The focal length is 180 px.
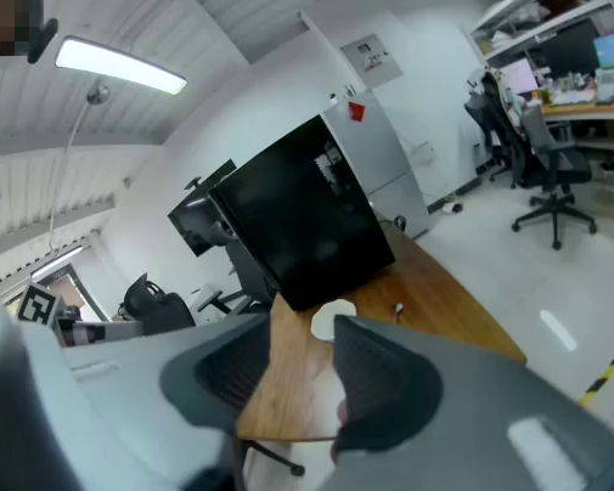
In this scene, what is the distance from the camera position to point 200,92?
1.64 m

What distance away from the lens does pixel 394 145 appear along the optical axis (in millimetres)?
1422

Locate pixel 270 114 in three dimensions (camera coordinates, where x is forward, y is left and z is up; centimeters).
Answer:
(177.9, 41.6, 150.7)

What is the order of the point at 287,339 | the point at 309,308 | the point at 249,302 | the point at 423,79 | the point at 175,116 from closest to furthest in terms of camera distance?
the point at 287,339 → the point at 309,308 → the point at 249,302 → the point at 423,79 → the point at 175,116

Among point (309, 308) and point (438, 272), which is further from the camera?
point (309, 308)

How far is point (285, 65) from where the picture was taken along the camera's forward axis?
152.8 centimetres

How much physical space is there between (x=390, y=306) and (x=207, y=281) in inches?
118.87

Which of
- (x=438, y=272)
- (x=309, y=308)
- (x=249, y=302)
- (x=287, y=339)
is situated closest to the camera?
(x=438, y=272)

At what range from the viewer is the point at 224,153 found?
6.553ft

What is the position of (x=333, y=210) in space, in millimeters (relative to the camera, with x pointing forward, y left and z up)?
(467, -70, 90)

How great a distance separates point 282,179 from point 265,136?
6.115 feet

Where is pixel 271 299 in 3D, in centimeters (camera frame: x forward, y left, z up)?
(116.6, 22.8, -35.6)

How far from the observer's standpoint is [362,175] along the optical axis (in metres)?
1.53

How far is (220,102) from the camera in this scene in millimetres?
1749

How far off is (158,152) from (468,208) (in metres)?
4.11

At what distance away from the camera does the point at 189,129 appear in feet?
6.24

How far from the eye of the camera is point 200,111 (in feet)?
5.92

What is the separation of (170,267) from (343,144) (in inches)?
131.21

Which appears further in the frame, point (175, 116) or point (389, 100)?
point (175, 116)

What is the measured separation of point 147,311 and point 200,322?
226.0 cm

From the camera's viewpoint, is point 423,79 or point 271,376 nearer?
point 271,376

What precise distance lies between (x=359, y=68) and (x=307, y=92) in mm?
635

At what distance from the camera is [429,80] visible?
133.7 centimetres
